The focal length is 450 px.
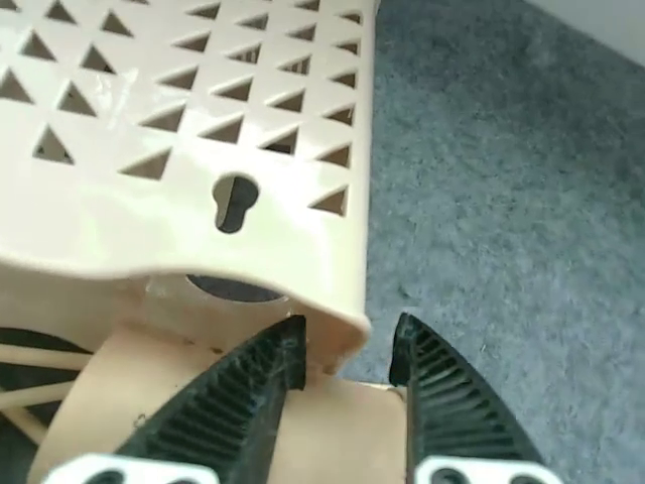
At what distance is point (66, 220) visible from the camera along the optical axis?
0.344 ft

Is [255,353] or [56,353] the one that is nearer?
[255,353]

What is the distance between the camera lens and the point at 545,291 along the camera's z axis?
8.75 inches

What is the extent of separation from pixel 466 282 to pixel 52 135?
17.4 centimetres

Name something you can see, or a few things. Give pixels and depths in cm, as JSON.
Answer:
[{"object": "cup", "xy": [101, 393], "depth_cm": 11.3}]

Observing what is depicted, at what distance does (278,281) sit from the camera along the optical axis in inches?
4.20

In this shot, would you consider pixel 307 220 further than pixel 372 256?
No

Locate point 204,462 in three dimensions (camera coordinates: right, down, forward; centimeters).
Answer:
(-2.2, 3.8, 7.8)

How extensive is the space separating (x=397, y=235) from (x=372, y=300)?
0.118 feet

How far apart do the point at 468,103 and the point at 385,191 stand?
0.257 ft

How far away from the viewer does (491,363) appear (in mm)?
203

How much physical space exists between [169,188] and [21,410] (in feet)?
0.366

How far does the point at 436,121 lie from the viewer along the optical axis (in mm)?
249

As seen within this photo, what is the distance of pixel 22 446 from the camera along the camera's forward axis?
0.160 m

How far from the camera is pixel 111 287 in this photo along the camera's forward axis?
0.451 ft

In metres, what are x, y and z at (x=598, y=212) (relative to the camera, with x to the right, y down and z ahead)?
(0.142, -0.016, 0.246)

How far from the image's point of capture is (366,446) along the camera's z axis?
12.1 cm

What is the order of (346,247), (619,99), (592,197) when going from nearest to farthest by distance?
(346,247) → (592,197) → (619,99)
